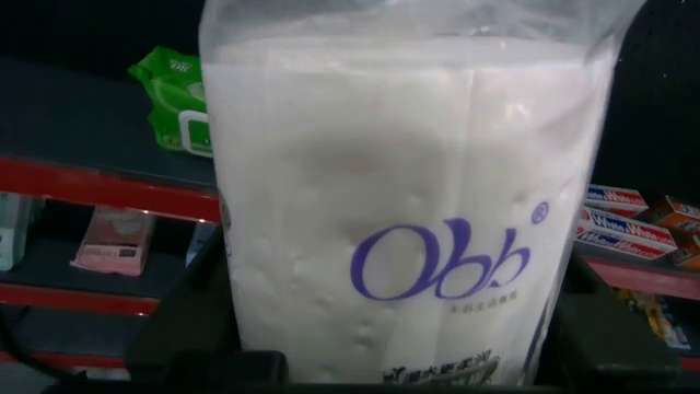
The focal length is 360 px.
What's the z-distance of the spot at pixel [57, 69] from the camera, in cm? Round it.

around 45 centimeters

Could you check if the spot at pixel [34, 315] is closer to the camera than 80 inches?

yes

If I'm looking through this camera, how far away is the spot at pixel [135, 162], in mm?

around 402 millimeters

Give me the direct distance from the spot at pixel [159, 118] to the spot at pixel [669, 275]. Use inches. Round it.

around 30 inches

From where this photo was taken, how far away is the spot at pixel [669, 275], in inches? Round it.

around 22 inches

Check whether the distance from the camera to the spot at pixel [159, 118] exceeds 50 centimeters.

no

